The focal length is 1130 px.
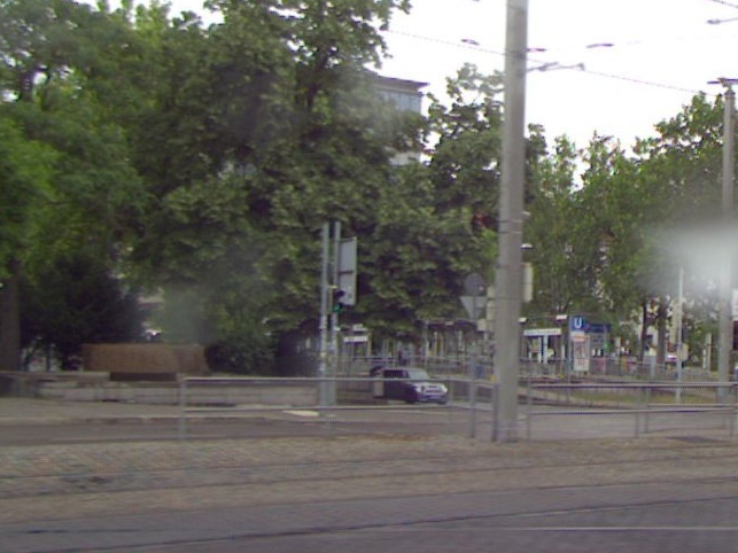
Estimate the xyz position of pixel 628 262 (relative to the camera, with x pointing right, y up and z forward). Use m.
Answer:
(13.11, 0.72, 55.89)

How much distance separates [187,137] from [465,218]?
896 cm

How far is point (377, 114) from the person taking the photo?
120 ft

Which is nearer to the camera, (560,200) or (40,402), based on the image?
(40,402)

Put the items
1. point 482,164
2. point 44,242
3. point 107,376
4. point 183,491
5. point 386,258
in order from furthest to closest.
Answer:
point 44,242 → point 482,164 → point 386,258 → point 107,376 → point 183,491

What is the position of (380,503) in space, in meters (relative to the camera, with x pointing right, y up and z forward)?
(0.12, -2.07, 10.70)

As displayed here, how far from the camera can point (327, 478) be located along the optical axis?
518 inches

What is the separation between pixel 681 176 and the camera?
60333 millimetres

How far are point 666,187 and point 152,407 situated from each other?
1672 inches

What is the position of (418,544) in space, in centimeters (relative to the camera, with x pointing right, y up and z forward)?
(37, -191, 828)

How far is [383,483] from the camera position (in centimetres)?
1266

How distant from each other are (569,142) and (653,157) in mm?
10915

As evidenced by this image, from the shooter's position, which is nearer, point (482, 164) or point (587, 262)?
point (482, 164)

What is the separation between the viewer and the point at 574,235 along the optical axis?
72761 millimetres

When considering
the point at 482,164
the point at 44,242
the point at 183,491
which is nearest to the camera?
the point at 183,491

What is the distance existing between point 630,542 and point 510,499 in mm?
2326

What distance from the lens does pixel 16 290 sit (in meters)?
36.1

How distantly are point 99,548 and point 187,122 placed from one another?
2763 centimetres

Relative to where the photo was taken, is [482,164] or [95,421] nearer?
[95,421]

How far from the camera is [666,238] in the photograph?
184 ft

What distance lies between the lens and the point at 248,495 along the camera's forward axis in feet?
37.6

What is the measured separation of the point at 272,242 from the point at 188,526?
76.8 feet

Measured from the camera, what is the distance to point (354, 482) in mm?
12654
